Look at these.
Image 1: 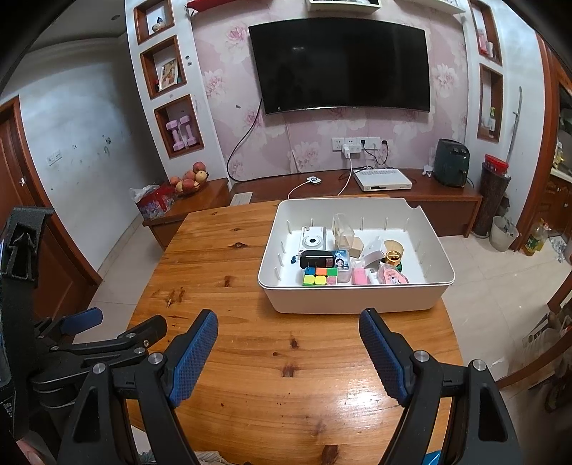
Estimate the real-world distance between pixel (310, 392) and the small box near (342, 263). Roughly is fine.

229mm

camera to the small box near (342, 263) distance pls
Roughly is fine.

393mm

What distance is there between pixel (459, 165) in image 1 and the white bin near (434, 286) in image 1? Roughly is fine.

1292mm

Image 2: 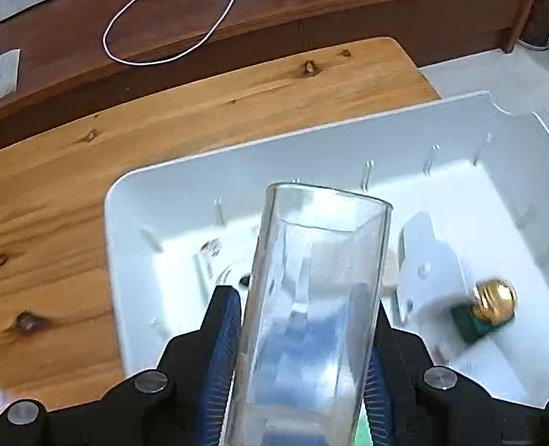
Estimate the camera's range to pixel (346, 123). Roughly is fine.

274mm

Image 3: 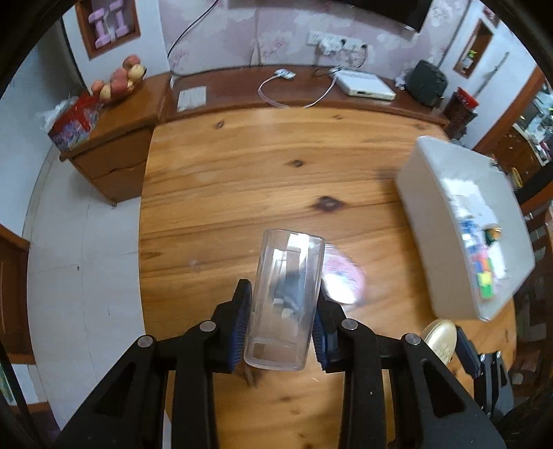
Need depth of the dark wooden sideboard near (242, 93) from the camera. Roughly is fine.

766mm

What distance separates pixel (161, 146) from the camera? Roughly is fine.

265mm

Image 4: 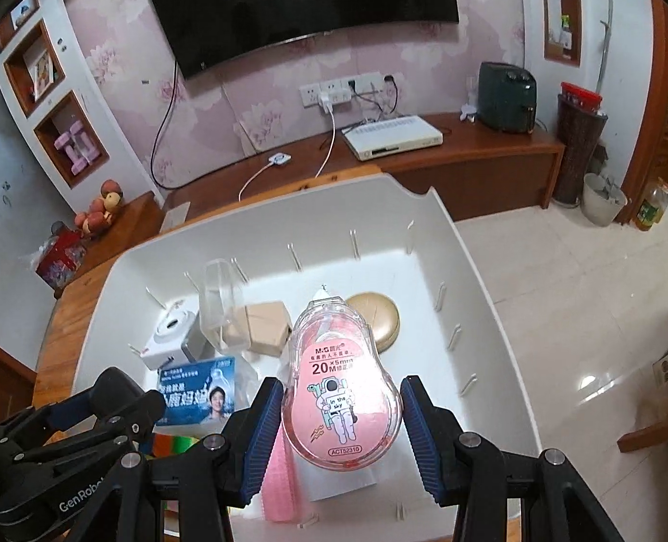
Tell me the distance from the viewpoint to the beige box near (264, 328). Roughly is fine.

233mm

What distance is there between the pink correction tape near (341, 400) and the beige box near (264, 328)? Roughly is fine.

144mm

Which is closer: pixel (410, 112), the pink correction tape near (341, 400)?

the pink correction tape near (341, 400)

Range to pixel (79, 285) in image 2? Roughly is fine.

318mm

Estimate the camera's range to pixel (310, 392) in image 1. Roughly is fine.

267mm

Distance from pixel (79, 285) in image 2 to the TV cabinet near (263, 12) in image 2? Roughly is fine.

793mm

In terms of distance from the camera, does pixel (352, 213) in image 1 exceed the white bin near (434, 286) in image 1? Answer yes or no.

yes

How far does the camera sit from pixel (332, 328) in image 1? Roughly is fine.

340mm

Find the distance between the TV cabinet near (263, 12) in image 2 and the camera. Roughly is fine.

898mm

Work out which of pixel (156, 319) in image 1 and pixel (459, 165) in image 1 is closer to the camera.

pixel (156, 319) in image 1

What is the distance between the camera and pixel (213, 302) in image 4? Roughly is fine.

199mm

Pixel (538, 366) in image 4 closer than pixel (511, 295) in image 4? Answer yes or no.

yes

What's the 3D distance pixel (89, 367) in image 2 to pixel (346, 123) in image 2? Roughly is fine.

252mm

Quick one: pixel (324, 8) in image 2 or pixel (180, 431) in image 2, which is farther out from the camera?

pixel (324, 8) in image 2

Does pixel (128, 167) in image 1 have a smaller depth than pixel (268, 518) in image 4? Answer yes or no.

no

